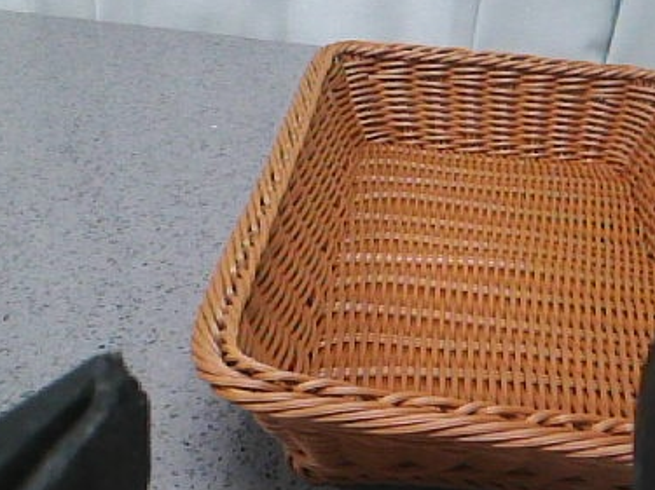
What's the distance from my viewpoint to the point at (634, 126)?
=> Its depth is about 52.7 cm.
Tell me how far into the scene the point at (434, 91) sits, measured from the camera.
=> The point at (434, 91) sits about 54.3 cm away.
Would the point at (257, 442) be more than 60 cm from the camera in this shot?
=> No.
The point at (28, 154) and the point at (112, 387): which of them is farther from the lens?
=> That would be the point at (28, 154).
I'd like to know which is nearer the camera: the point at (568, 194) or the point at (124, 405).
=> The point at (124, 405).
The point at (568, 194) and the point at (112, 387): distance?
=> 43.8 cm
